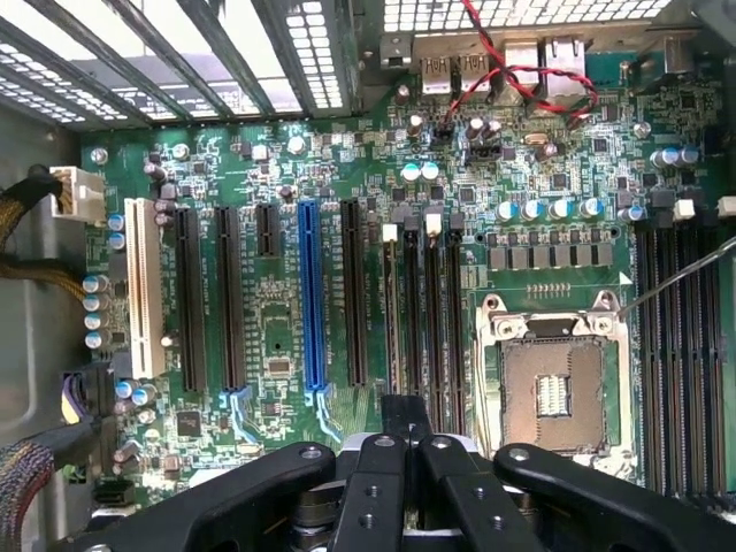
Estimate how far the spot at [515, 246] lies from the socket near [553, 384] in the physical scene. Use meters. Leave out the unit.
0.071
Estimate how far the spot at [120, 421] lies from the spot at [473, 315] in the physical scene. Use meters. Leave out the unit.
0.186
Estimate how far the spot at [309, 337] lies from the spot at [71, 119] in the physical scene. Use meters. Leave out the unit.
0.152
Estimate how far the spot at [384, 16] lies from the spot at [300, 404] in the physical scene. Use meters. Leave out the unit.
0.177
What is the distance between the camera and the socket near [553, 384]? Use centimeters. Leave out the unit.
22.2
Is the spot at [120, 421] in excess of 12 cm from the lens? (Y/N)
Y.
